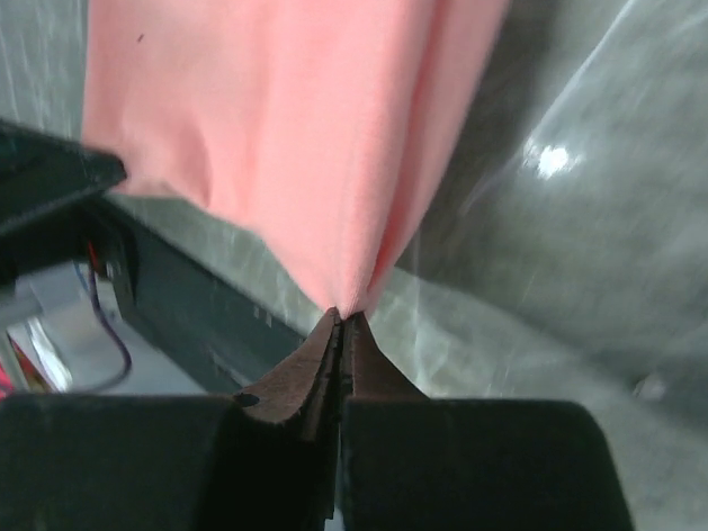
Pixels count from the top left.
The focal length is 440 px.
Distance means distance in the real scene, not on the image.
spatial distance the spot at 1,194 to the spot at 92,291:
278 mm
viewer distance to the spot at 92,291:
472 mm
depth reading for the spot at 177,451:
32 mm
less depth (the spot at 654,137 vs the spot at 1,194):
the spot at 654,137
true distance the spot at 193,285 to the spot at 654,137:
285 mm
